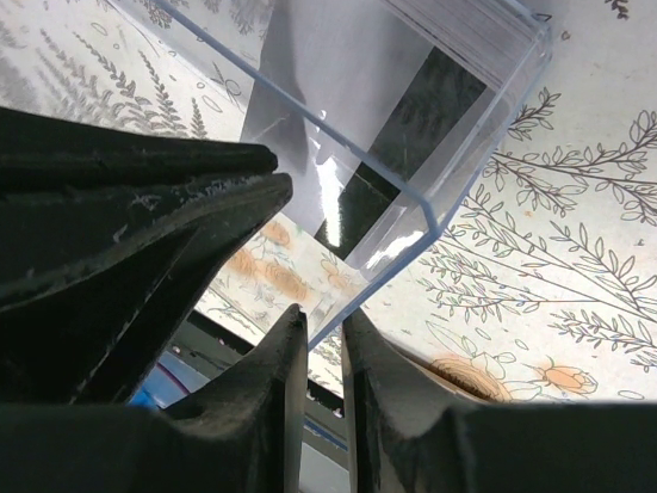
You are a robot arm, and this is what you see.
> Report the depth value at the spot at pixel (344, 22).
11.6 cm.
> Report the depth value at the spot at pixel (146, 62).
20.9 cm.
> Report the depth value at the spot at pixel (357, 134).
12.3 cm.
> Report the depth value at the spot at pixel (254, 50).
16.7 cm.
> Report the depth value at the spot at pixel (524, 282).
17.3 cm.
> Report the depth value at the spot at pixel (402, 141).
11.6 cm.
